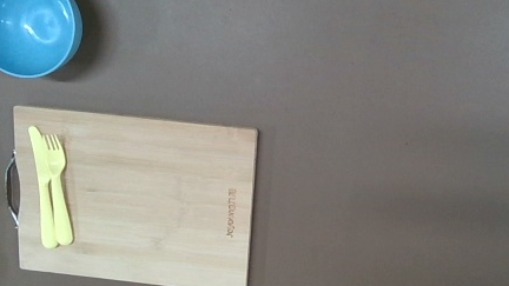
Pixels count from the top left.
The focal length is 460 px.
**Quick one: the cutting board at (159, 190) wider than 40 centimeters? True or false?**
false

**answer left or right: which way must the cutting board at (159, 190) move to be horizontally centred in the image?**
right

